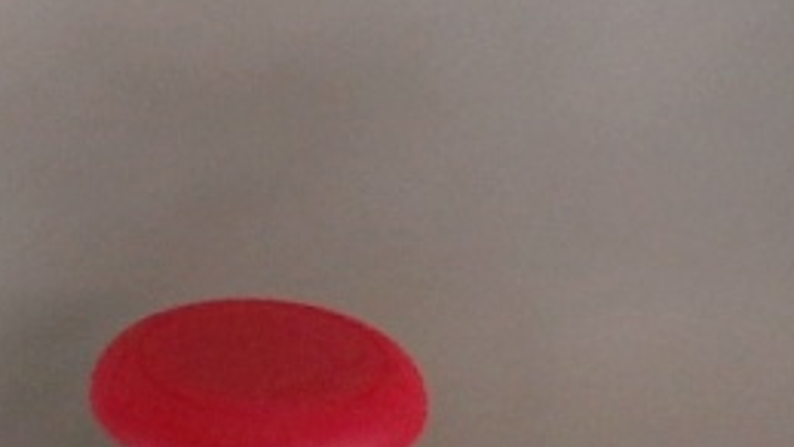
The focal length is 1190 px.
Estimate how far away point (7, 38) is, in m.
0.320
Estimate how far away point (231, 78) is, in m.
0.321
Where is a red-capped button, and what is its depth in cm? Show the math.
Pixel: (259, 405)
Opposite edges: (93, 405), (424, 405)
Size in the image = 424 - 93 = 331 px
Real size ≈ 3.9 cm
Depth = focal length × real size / size in the image = 1190 × 3.9 / 331 = 14.0 cm
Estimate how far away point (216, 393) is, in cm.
13.6
